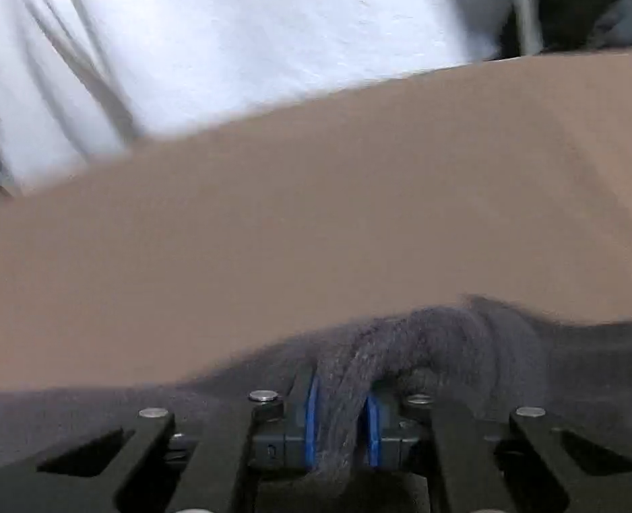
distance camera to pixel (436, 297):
231 mm
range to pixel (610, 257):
209 mm
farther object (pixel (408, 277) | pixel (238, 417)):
pixel (408, 277)
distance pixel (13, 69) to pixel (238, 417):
1002 mm
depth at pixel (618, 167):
254 mm
